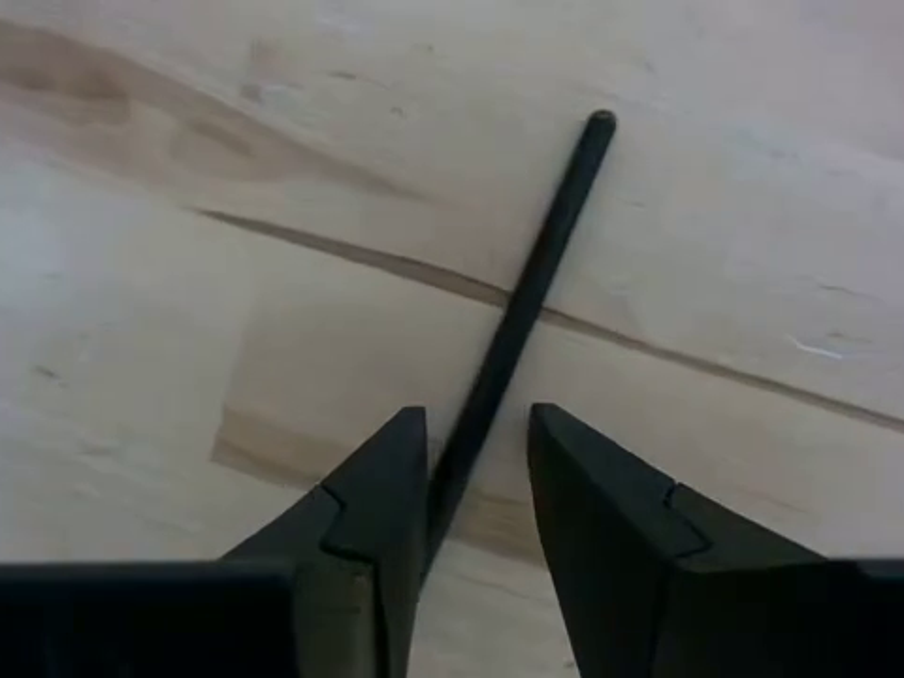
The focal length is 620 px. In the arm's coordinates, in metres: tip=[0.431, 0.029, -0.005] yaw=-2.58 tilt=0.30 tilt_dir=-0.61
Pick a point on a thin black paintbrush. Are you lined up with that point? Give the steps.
Thin black paintbrush: pixel (520, 309)
Going straight down, the gripper lands at: (491, 442)
Error right in the image ≈ 0.005 m
Error up in the image ≈ 0.024 m
Image right, in the arm's axes = (cos(yaw), sin(yaw)) = (cos(-2.58), sin(-2.58)) = (-0.846, -0.533)
Image up, in the arm's axes = (-sin(yaw), cos(yaw)) = (0.533, -0.846)
Move = error right × image right + error up × image up = 0.005 × (-0.846, -0.533) + 0.024 × (0.533, -0.846) = (0.009, -0.023) m
New position = tip + move = (0.431, 0.029) + (0.009, -0.023) = (0.440, 0.006) m
Length of the move = √(0.009² + (-0.023)²) = 0.025 m
Lined up (within 0.02 m)? 0.025 ≥ 0.02, so no
